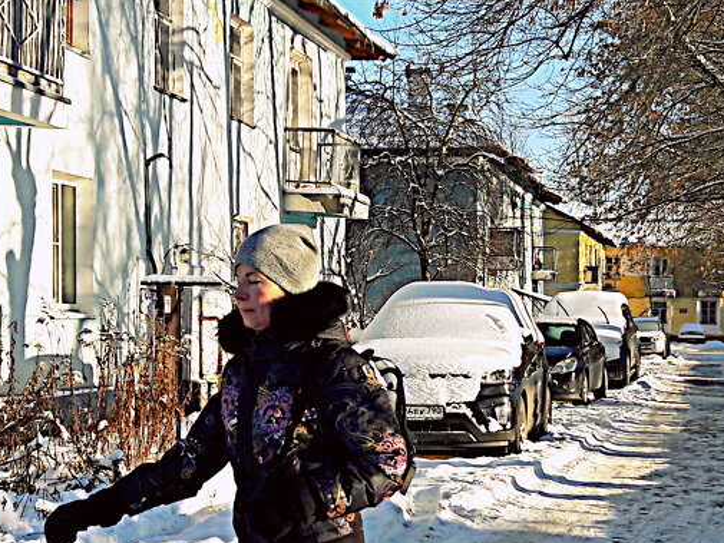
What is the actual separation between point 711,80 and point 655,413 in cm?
865

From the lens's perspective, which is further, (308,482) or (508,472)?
(508,472)

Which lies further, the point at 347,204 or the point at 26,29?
the point at 347,204

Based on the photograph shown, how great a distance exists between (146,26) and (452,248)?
63.9 ft

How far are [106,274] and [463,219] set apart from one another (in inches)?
821

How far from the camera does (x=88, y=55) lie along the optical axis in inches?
670

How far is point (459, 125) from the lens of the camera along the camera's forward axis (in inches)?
1315

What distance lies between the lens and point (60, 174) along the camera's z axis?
16538 mm

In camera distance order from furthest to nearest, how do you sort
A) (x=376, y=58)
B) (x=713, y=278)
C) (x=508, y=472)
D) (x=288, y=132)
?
(x=713, y=278)
(x=376, y=58)
(x=288, y=132)
(x=508, y=472)

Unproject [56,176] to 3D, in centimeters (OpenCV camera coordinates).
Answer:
(-373, -114, 1657)

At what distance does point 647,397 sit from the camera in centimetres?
2646

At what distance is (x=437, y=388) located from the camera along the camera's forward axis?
13.8 meters

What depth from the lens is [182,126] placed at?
20091mm

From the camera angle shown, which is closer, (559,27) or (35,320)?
(559,27)

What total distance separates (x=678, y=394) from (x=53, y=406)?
19.4 meters

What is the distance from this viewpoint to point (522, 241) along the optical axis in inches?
1951

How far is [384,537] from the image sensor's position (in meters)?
9.32

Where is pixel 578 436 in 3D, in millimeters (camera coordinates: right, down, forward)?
(2765, 2105, 16928)

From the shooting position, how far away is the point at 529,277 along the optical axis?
53.2m

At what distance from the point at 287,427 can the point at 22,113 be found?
35.7ft

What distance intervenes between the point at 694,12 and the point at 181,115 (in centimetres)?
1025

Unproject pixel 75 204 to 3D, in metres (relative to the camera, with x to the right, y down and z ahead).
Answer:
(-3.63, -0.84, 17.10)

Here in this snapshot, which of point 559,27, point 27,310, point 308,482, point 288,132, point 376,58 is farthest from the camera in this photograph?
point 376,58
